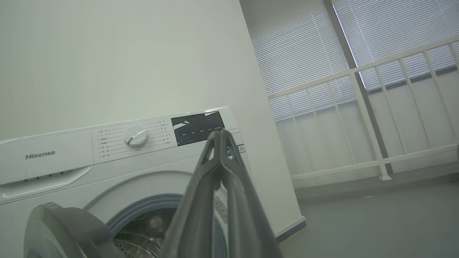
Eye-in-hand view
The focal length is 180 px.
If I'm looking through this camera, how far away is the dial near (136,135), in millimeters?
About 438 millimeters.
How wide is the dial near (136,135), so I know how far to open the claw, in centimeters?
Close to 5.6 centimeters.
